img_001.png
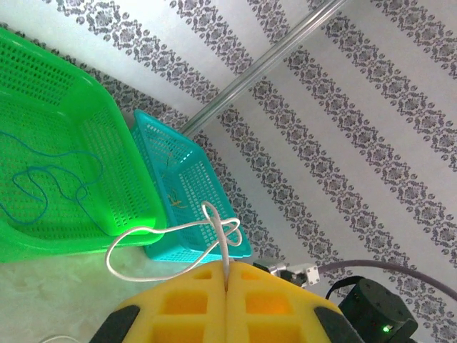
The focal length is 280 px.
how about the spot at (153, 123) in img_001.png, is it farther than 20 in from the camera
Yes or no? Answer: Yes.
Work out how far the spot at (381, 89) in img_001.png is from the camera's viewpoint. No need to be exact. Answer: 29 in.
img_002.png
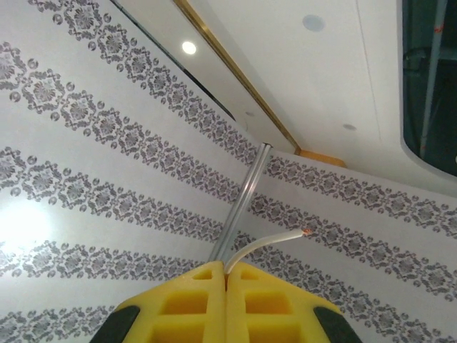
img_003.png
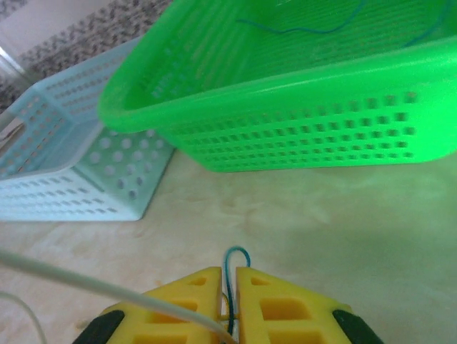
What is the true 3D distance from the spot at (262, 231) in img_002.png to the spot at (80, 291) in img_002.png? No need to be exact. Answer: 20 in.
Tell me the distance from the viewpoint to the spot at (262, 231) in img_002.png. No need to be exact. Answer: 34 in.
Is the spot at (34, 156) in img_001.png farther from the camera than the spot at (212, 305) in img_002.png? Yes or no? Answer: Yes.
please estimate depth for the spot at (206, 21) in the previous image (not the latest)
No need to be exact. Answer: 91 in.
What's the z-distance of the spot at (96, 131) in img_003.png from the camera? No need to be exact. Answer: 8 in.
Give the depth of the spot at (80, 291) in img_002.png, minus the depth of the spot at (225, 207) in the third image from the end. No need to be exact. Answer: -5 in.
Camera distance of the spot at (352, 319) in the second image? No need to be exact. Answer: 27 in.
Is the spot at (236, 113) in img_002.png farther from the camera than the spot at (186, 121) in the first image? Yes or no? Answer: Yes.
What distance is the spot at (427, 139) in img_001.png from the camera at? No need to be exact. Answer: 27 in.
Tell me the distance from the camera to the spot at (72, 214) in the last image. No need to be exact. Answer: 11 in.
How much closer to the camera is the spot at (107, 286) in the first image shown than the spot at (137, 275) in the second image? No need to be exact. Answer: 11 in.
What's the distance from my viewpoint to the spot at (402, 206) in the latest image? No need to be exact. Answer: 6 in.
